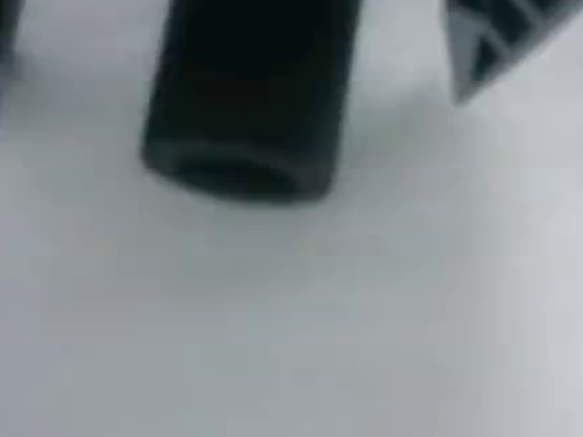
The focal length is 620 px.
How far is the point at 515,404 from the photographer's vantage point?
13.9cm

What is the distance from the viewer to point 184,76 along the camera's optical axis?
10.3 centimetres

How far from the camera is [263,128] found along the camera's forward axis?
10.3 cm

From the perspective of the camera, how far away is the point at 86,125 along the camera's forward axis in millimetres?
141

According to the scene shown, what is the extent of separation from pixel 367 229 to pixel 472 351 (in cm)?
3.6

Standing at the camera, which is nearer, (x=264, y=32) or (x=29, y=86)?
(x=264, y=32)

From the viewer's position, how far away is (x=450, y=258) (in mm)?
134

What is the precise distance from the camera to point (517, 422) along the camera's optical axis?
0.140 m

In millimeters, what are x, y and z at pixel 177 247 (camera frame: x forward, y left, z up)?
(144, 26, -7)

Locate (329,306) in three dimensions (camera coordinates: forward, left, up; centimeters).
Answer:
(14.1, -0.9, -2.0)

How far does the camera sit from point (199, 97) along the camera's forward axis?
0.103m

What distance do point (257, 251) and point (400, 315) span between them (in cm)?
3.5

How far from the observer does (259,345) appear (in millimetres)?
146

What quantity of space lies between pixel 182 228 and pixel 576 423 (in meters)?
0.098

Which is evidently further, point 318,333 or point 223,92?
point 318,333

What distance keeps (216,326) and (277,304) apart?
1.6 cm

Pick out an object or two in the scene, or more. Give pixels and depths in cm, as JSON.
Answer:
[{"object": "black sleeve", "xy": [252, 50], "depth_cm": 10.1}]
